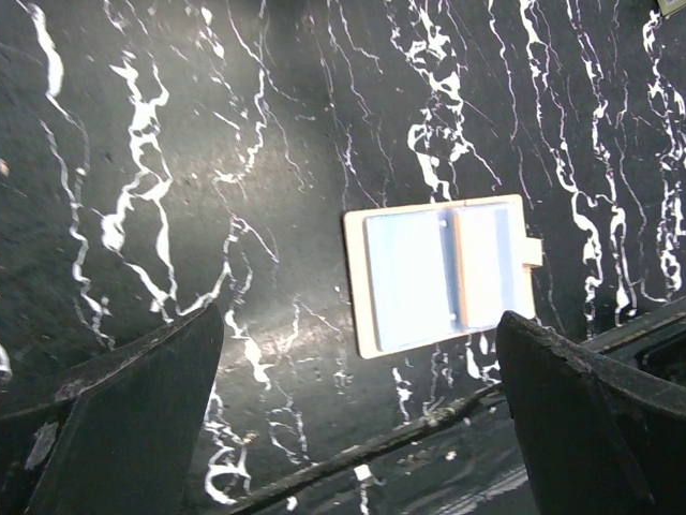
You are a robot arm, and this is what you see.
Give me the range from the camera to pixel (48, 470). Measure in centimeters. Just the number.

7.0

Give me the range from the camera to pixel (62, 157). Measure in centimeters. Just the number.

26.7

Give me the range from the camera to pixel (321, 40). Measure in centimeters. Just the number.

32.2

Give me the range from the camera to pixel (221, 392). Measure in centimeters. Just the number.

29.7

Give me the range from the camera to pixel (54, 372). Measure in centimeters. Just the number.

26.5

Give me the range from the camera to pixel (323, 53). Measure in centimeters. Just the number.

32.2

